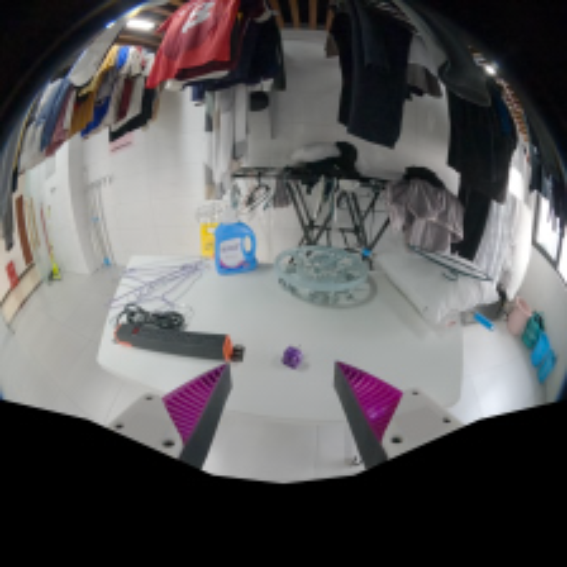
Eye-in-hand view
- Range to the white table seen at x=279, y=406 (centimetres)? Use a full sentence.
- The distance between the lens and the white table seen at x=279, y=406 is 44.3 centimetres.
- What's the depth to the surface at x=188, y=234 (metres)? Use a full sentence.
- Looking through the camera, the surface at x=188, y=234 is about 2.425 metres away.
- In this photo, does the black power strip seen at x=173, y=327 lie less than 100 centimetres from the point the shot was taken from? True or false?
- true
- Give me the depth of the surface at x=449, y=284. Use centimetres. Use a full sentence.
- The range from the camera to the surface at x=449, y=284 is 62.3 centimetres.
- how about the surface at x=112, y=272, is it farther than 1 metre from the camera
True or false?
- true
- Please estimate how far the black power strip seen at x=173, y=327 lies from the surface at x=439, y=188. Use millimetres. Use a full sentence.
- The estimated distance from the surface at x=439, y=188 to the black power strip seen at x=173, y=327 is 1808 millimetres.
